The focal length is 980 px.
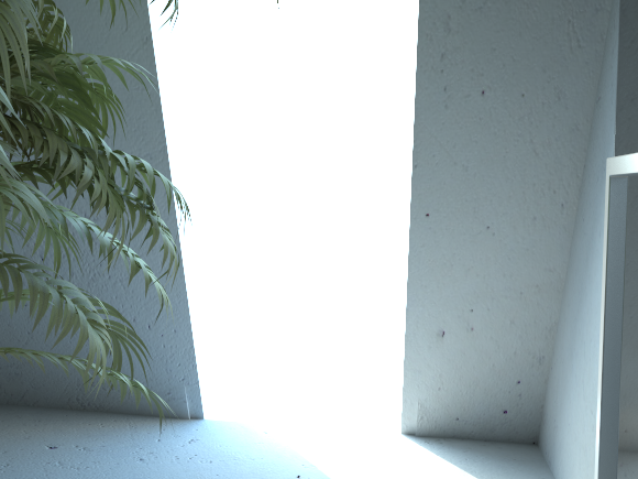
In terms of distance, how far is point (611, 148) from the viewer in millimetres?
2222

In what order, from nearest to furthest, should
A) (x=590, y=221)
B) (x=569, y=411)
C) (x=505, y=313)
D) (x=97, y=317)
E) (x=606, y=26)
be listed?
(x=97, y=317) < (x=606, y=26) < (x=590, y=221) < (x=569, y=411) < (x=505, y=313)

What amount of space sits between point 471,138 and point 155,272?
3.41 feet

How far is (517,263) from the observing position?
2.78 meters

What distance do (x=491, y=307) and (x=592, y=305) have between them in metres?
0.53

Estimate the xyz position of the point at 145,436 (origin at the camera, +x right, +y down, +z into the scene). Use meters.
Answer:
(-0.54, 0.62, 3.08)

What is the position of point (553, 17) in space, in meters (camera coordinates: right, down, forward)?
(0.55, -0.52, 2.30)

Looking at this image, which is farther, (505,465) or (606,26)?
(505,465)

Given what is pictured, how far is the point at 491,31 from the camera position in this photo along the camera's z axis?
2.33 m

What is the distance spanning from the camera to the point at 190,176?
2947 mm

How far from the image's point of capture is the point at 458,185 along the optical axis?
103 inches

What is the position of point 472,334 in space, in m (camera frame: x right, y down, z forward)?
(0.46, 0.28, 2.97)

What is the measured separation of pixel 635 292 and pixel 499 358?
1.10m

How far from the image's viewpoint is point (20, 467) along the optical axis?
2677 mm

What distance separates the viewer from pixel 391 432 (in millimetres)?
3298

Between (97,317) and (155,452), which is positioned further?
(155,452)

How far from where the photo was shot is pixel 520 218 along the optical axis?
2.68m

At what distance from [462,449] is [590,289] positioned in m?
0.91

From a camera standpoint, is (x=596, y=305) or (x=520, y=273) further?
(x=520, y=273)

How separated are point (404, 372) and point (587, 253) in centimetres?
84

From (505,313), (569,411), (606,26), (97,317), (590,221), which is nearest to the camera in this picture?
(97,317)

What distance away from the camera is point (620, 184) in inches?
62.7

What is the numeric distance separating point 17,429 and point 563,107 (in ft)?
6.30
